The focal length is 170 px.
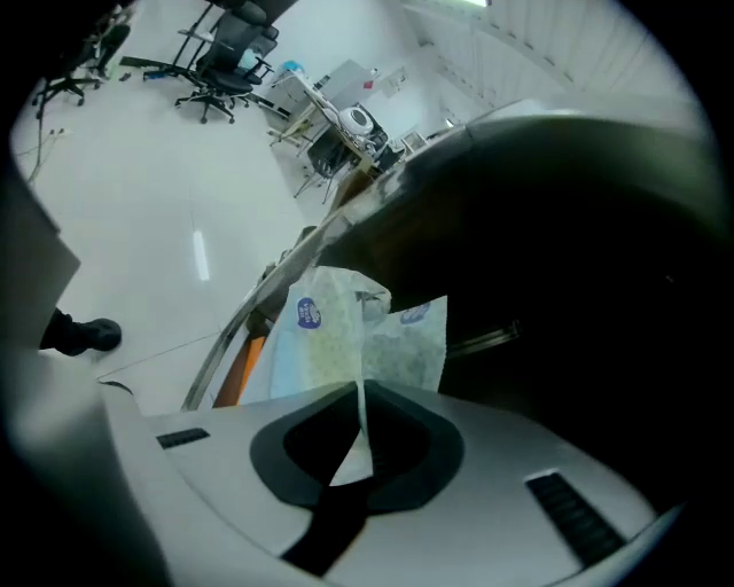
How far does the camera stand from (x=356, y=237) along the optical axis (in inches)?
9.27

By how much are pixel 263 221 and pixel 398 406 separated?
5.068 feet

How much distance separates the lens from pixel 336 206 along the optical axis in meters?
0.274

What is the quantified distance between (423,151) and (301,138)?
2.981m

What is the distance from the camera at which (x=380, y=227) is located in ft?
0.726

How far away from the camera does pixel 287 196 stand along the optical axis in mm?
1517

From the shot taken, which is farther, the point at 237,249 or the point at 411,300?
the point at 237,249

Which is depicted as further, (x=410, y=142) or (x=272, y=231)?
(x=410, y=142)

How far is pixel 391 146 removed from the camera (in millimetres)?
2416

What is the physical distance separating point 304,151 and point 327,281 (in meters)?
2.923

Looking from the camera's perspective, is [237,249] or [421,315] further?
[237,249]

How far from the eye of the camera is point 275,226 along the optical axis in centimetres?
129.9

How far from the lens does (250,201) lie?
46.18 inches

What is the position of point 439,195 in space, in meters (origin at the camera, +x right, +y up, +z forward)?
(0.088, 0.116, 0.181)

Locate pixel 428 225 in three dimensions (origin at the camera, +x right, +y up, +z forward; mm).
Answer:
(82, 88, 210)

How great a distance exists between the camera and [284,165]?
1643mm

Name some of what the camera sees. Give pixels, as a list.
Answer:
- pale plastic bag (343, 326)

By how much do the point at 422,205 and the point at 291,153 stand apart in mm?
2606
